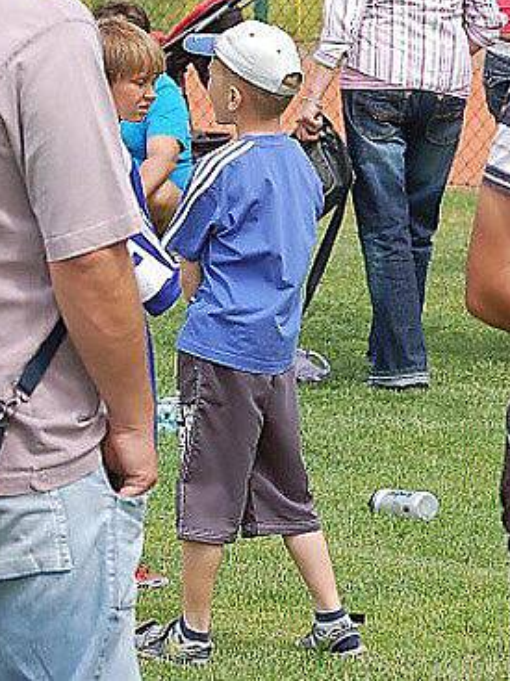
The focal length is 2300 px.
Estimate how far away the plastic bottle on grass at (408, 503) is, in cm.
733.2
